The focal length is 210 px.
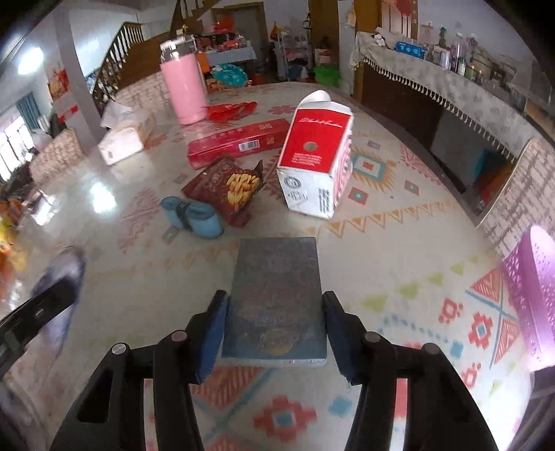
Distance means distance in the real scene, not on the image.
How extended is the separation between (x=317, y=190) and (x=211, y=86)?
2587 mm

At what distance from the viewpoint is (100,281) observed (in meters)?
0.161

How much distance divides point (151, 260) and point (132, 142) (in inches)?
11.35

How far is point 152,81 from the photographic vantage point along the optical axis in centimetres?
58.3

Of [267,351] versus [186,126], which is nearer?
[267,351]

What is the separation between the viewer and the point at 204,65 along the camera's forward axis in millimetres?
1836

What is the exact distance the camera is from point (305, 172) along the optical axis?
134 mm

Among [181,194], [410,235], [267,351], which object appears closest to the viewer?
[267,351]

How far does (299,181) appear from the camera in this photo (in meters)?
0.145

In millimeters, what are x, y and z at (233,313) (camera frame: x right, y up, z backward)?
(-21, -39, -107)

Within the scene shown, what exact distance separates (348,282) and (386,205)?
0.298 feet

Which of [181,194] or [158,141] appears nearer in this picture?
[181,194]

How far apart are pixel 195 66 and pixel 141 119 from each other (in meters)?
0.150

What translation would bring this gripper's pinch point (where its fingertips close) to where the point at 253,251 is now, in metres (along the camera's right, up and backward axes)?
(-0.014, 0.029, -0.007)

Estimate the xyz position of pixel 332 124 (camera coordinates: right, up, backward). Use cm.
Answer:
(4.6, 8.9, -14.4)

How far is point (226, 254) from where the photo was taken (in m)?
0.166

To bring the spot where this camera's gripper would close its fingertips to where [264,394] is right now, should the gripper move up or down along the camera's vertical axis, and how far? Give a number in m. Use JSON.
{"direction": "down", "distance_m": 0.056}

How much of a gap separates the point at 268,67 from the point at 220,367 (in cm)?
447.0

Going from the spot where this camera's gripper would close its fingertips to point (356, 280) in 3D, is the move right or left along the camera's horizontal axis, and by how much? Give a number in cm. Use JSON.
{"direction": "right", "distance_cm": 5.7}

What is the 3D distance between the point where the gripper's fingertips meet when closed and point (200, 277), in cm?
6.3

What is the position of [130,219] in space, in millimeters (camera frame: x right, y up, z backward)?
(-166, 24, -207)

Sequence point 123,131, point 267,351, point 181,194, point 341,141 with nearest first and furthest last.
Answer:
point 267,351, point 341,141, point 181,194, point 123,131

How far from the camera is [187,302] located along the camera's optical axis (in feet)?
0.473

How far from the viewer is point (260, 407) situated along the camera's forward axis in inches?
3.88

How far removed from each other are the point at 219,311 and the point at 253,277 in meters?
0.034

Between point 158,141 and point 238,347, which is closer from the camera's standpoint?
point 238,347

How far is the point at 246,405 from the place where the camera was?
0.327 feet
